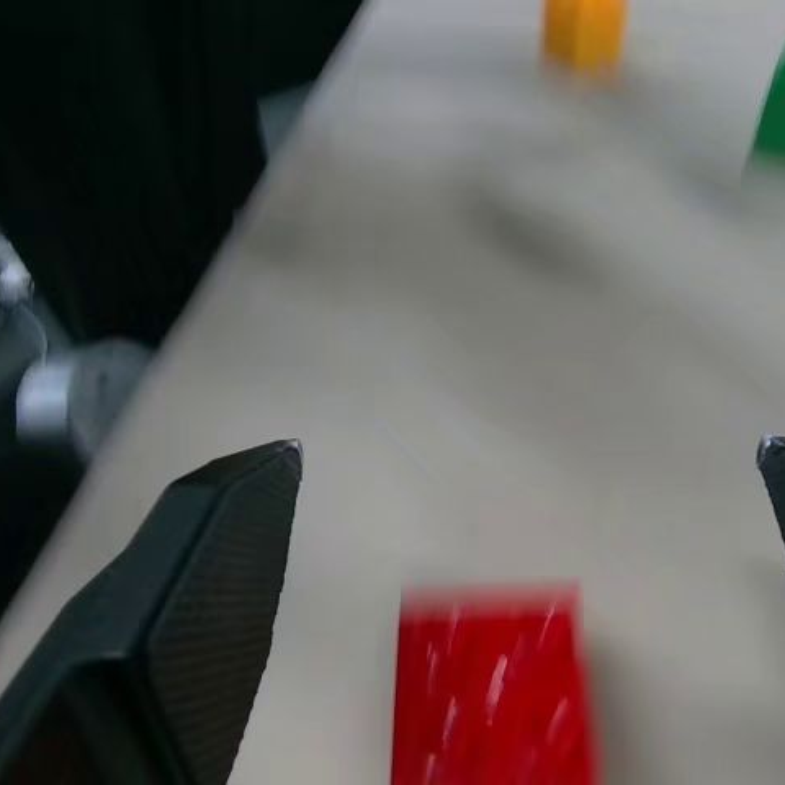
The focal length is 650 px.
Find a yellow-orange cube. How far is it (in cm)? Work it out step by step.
Position in the image: (586, 31)
Edge pixels: (542, 39), (622, 39)
Size in pixels = 622 - 542 = 80 px
Actual size ~ 4.0 cm
Distance = focal length * actual size / size in pixels = 650 * 4.0 / 80 = 32.5 cm
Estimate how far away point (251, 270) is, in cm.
23.4
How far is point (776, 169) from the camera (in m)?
0.260
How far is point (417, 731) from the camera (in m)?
0.098
